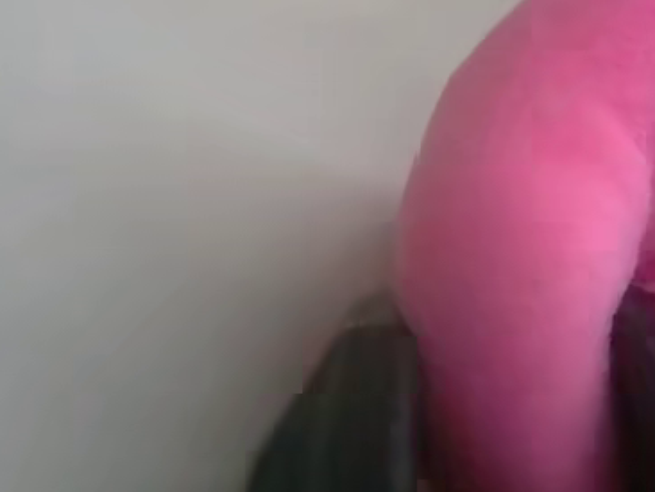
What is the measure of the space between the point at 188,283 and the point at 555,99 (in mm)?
72

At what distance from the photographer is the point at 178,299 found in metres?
0.121

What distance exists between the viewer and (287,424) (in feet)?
0.215

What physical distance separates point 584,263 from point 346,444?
0.097 feet

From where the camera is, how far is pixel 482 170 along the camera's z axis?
0.073m

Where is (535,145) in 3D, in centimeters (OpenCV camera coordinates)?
(2.2, -1.1, 7.2)

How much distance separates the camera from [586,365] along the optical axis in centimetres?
6.8

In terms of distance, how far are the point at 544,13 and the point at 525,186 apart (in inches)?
0.97

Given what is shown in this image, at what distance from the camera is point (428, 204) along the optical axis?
0.076m

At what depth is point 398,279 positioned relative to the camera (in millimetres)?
78

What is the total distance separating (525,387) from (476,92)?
0.034 m

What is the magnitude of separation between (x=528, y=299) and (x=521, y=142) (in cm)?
1.7

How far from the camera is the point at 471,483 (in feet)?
0.235

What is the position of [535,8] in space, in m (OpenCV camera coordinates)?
(0.025, -0.029, 0.083)

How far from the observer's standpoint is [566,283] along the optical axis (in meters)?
0.068

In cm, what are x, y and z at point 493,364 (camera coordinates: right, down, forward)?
(1.6, 1.2, 6.9)

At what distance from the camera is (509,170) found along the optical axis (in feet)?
0.236
